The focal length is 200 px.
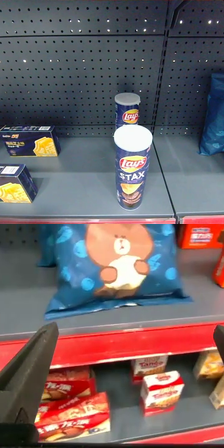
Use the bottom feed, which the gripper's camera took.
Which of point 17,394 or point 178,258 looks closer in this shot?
point 17,394

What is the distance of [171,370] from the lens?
710 millimetres

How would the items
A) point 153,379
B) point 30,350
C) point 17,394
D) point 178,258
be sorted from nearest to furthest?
point 17,394 → point 30,350 → point 178,258 → point 153,379

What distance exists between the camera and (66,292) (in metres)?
0.265

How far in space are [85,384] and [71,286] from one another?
382 millimetres

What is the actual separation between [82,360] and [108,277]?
0.113 meters

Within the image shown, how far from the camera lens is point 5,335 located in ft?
0.831

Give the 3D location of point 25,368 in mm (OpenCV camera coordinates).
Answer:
(-38, 15, 92)

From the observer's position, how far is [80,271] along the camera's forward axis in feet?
0.832

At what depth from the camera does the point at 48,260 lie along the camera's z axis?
0.379 metres

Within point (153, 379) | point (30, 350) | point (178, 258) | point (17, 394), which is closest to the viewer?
point (17, 394)

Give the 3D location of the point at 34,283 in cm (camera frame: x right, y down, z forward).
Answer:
(-12.9, -8.7, 34.6)

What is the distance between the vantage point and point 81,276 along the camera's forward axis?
0.255 metres

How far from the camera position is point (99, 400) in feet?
1.724

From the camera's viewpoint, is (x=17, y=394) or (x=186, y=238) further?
(x=186, y=238)

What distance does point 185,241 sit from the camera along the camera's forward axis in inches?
18.18

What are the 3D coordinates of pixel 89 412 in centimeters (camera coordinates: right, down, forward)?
(-5.5, 19.0, 50.3)

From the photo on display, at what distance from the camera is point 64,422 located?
0.498 m

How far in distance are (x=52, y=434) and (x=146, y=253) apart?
48.0cm

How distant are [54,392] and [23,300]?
0.364 metres

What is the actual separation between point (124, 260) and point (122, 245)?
0.019 metres

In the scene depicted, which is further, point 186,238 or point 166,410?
point 166,410
